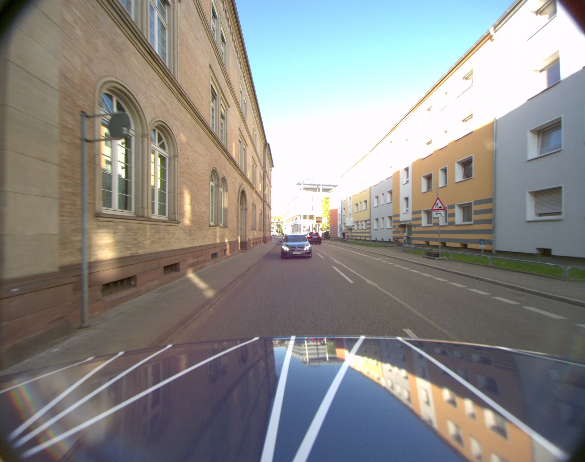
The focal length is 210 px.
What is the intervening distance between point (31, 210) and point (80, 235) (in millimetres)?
1073

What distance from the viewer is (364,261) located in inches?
459

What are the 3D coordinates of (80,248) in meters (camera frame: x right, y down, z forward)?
(-3.61, 0.25, 3.48)

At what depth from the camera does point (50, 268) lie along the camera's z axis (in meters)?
2.79

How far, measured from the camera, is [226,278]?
7.32m

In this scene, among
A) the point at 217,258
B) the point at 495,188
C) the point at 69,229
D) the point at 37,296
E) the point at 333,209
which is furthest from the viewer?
the point at 333,209

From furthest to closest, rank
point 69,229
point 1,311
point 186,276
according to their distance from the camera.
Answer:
point 186,276 > point 69,229 > point 1,311

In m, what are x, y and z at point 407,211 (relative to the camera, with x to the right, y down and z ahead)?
(10.73, -2.10, 19.43)

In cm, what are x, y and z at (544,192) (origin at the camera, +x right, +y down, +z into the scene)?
(1080, -173, 883)

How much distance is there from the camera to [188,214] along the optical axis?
283 inches

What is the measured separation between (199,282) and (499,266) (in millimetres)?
11994

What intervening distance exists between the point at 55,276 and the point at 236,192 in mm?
11538

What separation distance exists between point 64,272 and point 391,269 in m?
10.2

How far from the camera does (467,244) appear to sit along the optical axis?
1255 centimetres

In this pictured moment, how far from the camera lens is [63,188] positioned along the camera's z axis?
3.21 metres

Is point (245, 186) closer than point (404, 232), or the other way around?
point (245, 186)

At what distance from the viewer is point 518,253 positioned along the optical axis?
380 inches

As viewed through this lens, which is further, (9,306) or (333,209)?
(333,209)

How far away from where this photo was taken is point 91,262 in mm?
3687

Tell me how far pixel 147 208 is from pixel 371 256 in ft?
42.7

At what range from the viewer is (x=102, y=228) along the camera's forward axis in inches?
152

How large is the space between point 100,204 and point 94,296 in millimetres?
1805

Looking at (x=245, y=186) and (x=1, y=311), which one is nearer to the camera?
(x=1, y=311)
